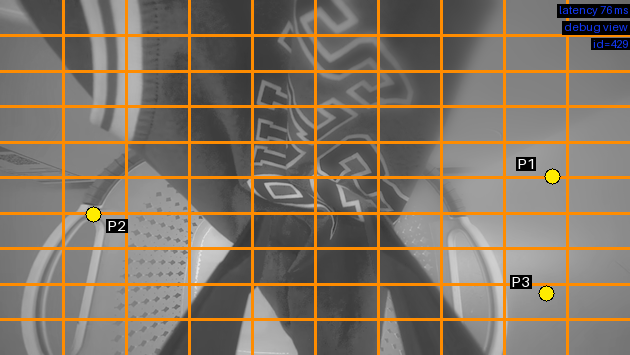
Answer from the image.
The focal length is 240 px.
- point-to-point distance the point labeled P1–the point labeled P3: 181 mm
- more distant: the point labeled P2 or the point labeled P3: The point labeled P3
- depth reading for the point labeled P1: 374 mm
